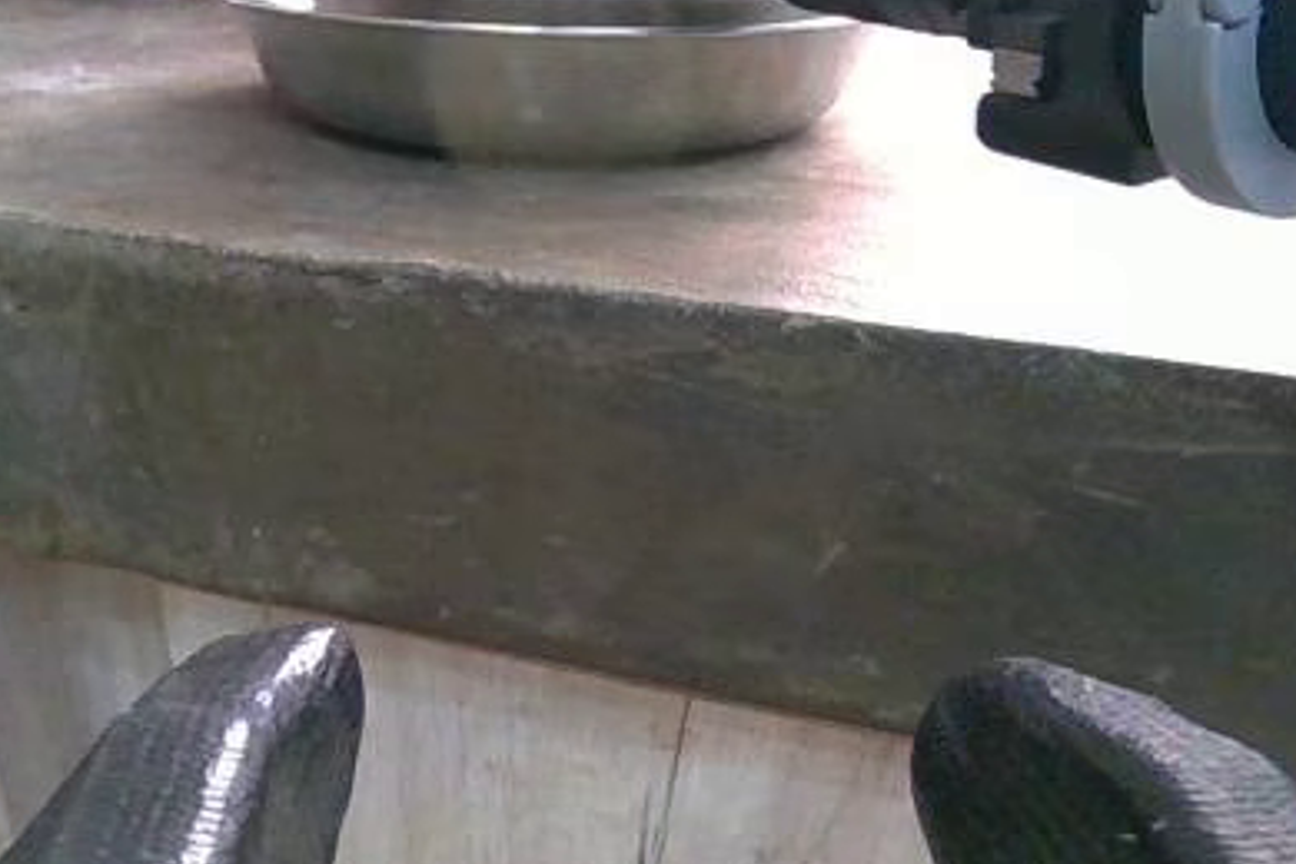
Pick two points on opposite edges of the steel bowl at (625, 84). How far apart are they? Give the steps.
Actual span ≈ 13.2 cm
Endpoints: (257, 48), (829, 104)
Span in the image = √((829 - 257)² + (104 - 48)²) = 575 px
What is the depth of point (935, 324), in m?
0.214
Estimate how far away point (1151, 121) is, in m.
0.175
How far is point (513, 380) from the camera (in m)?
0.239
